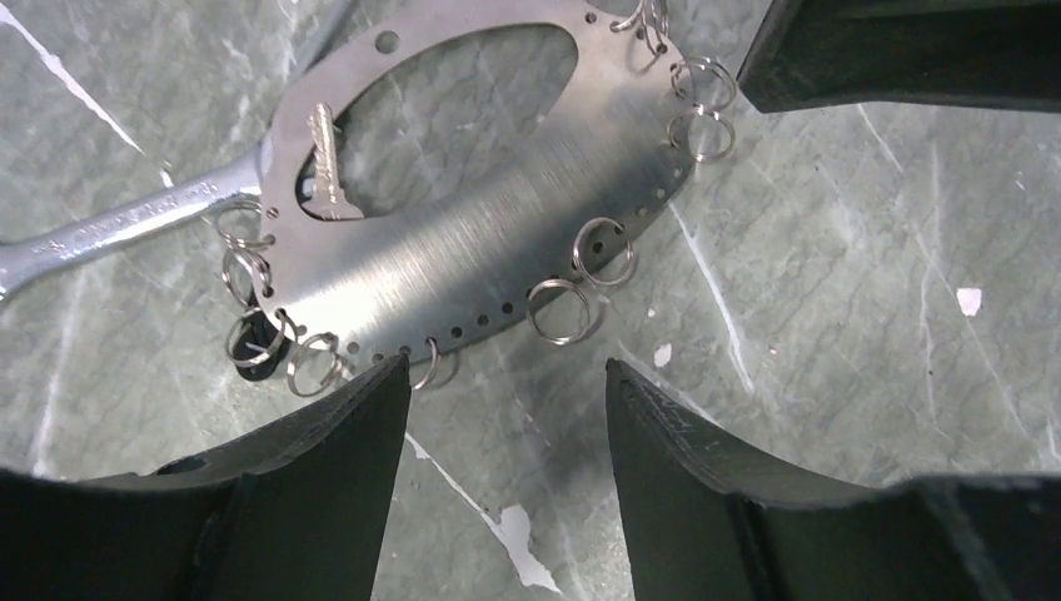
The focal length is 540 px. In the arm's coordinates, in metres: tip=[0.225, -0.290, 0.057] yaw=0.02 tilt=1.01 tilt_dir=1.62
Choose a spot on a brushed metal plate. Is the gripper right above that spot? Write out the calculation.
Brushed metal plate: pixel (407, 276)
Going straight down, the gripper lands at: (517, 367)
Offset right in the image: about -0.038 m
Offset up in the image: about 0.031 m
Image right, in the arm's axes = (cos(yaw), sin(yaw)) = (cos(0.02), sin(0.02)) = (1.000, 0.020)
Image up, in the arm's axes = (-sin(yaw), cos(yaw)) = (-0.020, 1.000)
Move = offset right * image right + offset up * image up = -0.038 * (1.000, 0.020) + 0.031 * (-0.020, 1.000) = (-0.039, 0.030) m
Goal = tip + move = (0.225, -0.290) + (-0.039, 0.030) = (0.186, -0.260) m
Length of the move = sqrt((-0.039)^2 + 0.030^2) = 0.049 m
Lined up (within 0.02 m)? 0.049 >= 0.02, so no
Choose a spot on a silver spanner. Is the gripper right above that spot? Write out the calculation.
Silver spanner: pixel (53, 251)
Going straight down, the gripper lands at: (517, 367)
Offset right in the image: about -0.177 m
Offset up in the image: about 0.041 m
Image right, in the arm's axes = (cos(yaw), sin(yaw)) = (cos(0.02), sin(0.02)) = (1.000, 0.020)
Image up, in the arm's axes = (-sin(yaw), cos(yaw)) = (-0.020, 1.000)
Move = offset right * image right + offset up * image up = -0.177 * (1.000, 0.020) + 0.041 * (-0.020, 1.000) = (-0.178, 0.037) m
Goal = tip + move = (0.225, -0.290) + (-0.178, 0.037) = (0.047, -0.253) m
Length of the move = sqrt((-0.178)^2 + 0.037^2) = 0.182 m
Lined up (within 0.02 m)? 0.182 >= 0.02, so no
